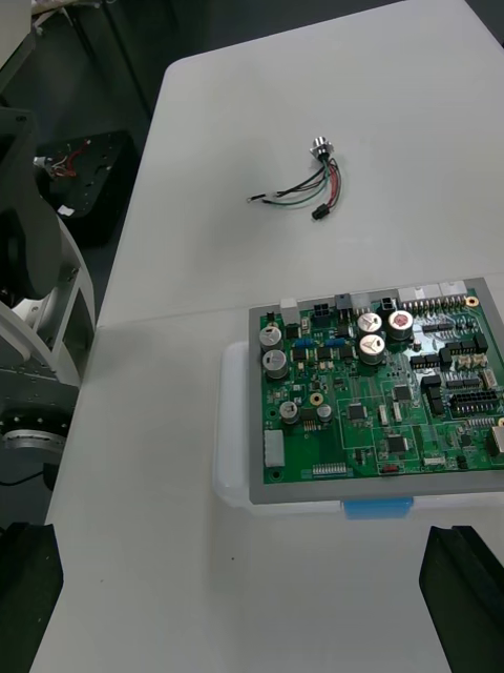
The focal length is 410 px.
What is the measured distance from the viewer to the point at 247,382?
14.39 inches

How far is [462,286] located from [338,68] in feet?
2.57

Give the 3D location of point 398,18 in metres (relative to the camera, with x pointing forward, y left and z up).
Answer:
(0.960, -0.358, 0.750)

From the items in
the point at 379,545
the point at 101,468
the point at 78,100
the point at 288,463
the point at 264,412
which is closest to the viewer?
the point at 288,463

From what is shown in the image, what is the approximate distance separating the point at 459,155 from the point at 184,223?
1.466 feet

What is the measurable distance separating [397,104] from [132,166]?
1.64 m

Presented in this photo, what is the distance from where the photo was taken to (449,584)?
3.37 inches

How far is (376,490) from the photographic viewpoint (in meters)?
0.26

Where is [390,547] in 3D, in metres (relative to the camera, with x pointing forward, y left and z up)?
(0.359, -0.126, -0.184)

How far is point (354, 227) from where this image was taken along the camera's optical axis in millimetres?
592

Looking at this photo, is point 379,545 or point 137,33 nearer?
point 379,545

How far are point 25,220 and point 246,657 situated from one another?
418 millimetres

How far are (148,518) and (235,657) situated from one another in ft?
0.47

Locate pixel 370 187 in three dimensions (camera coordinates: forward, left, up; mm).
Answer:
(635, -191, 231)

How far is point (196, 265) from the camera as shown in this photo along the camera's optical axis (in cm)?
61.8

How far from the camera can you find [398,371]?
0.988ft

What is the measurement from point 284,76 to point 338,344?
844 millimetres

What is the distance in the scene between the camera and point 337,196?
637 mm

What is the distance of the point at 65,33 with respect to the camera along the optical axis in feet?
12.53

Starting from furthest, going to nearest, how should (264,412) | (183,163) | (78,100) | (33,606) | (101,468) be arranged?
(78,100) > (183,163) > (101,468) > (264,412) > (33,606)

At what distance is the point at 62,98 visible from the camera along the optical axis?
3.02m

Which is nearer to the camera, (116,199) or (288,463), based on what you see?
(288,463)

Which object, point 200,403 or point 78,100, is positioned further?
point 78,100
